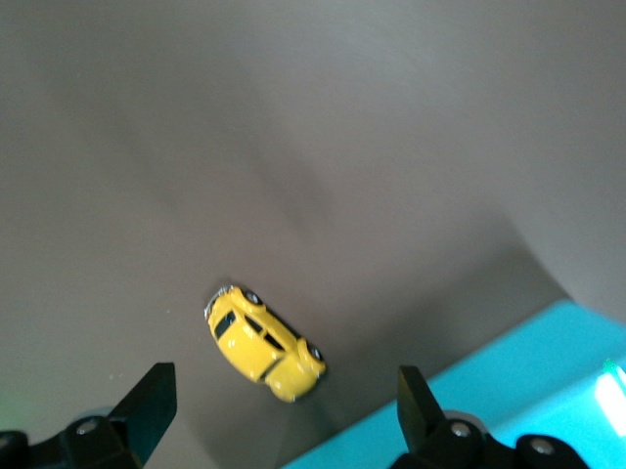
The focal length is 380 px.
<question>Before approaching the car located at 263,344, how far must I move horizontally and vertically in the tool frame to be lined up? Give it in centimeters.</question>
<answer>The gripper should go 2.8 centimeters left and 3.8 centimeters down.</answer>
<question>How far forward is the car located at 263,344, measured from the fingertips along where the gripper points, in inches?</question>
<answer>4.9 inches forward.</answer>
